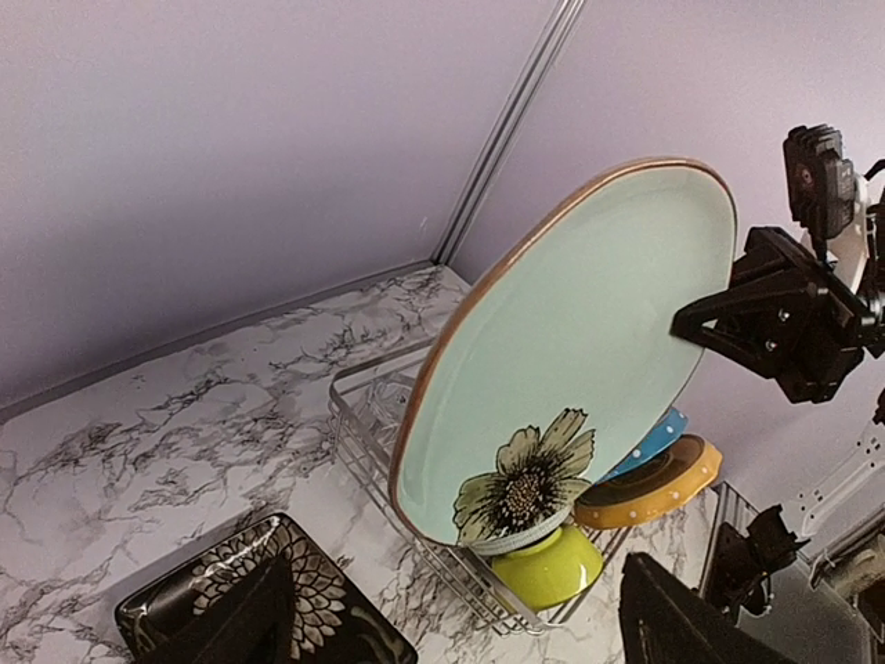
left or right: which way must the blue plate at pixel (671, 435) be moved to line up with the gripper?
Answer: left
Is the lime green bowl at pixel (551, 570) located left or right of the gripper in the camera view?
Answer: right
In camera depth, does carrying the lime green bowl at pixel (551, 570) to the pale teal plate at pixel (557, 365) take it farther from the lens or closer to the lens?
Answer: closer
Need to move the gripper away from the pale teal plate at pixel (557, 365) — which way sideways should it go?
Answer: left
